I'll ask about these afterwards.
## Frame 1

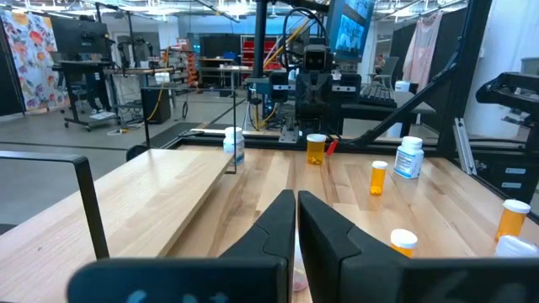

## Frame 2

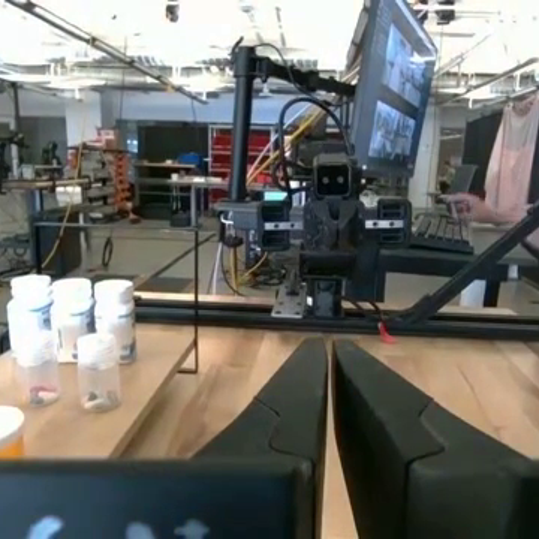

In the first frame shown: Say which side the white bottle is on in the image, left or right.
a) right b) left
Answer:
a)
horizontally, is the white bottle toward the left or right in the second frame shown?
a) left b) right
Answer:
a)
